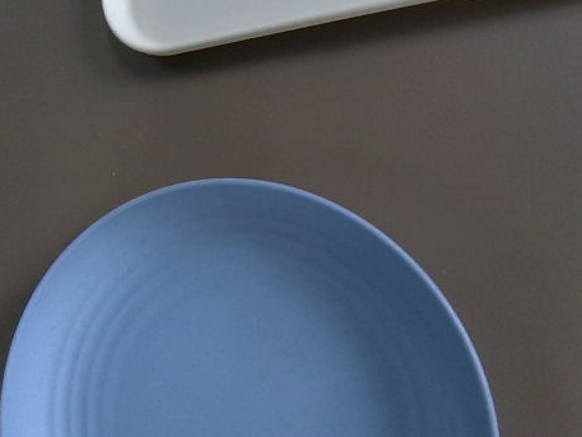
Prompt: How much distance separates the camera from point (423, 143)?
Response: 266 mm

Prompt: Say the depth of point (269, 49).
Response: 291 mm

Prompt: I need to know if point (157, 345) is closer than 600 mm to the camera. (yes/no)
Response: yes

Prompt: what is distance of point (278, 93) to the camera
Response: 287 mm

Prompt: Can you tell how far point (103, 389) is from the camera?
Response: 286 mm

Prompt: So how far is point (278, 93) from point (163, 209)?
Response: 79 mm

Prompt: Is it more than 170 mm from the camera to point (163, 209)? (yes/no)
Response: yes

